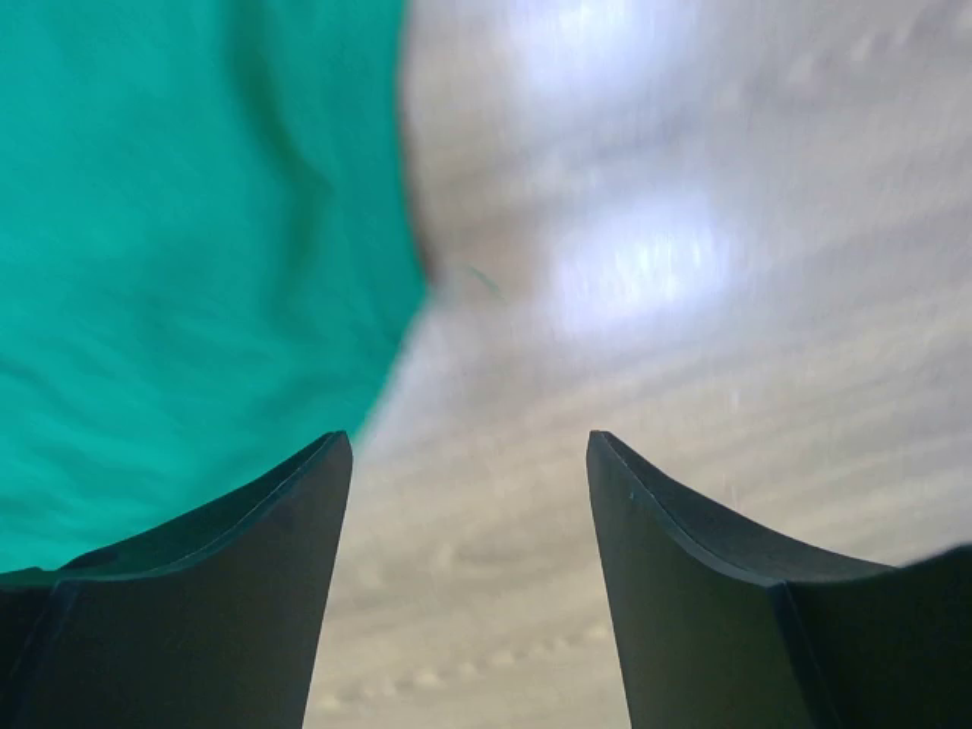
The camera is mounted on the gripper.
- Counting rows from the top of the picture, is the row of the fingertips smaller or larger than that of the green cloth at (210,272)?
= larger
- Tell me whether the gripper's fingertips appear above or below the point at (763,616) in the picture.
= above
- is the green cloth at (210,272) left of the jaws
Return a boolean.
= true
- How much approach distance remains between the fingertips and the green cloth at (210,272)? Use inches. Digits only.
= 2.8
